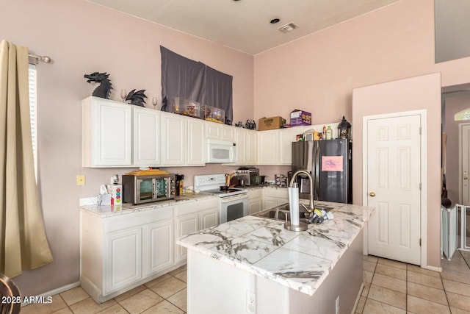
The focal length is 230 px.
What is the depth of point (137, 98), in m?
2.982
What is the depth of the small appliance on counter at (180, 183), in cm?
355.7
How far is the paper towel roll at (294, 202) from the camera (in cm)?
167.2
